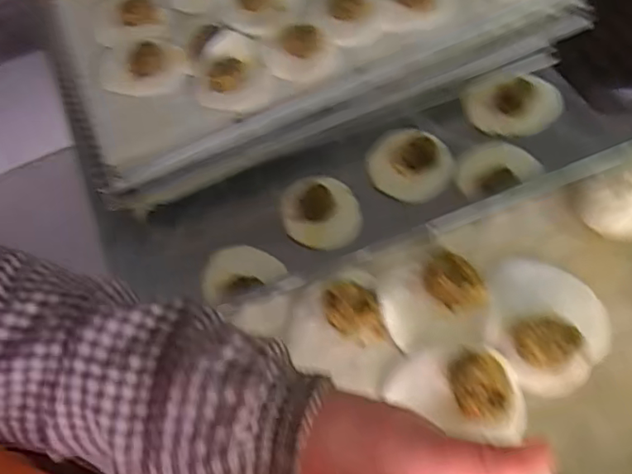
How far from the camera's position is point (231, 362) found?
261 millimetres

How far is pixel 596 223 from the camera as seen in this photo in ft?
1.590

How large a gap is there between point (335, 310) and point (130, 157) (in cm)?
30.8

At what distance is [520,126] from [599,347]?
1.174 ft

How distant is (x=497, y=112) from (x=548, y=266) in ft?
1.010

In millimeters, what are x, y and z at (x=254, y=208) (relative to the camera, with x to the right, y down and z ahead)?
(-84, -40, 778)

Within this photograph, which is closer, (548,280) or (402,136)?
(548,280)

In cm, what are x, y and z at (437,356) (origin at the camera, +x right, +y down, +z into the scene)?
(8.9, 8.8, 44.0)

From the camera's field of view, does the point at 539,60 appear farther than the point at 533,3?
Yes

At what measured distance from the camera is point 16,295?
0.944ft

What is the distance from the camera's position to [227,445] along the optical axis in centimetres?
25.3

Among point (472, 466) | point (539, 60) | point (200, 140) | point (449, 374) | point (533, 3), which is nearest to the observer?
point (472, 466)

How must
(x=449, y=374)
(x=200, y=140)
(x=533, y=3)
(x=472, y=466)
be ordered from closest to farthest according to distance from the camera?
(x=472, y=466) < (x=449, y=374) < (x=200, y=140) < (x=533, y=3)

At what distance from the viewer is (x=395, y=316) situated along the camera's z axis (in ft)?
1.490

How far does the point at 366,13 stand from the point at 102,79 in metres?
0.320

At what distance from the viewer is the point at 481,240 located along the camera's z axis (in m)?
0.500

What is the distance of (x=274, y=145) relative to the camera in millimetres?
669

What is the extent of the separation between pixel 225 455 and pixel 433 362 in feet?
0.735

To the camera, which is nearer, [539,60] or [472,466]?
[472,466]

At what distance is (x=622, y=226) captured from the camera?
1.572 feet

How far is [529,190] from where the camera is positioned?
52.6 cm

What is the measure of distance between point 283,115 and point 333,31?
11.8cm

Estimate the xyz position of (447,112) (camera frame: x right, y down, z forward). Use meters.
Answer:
(0.166, -0.159, 0.744)
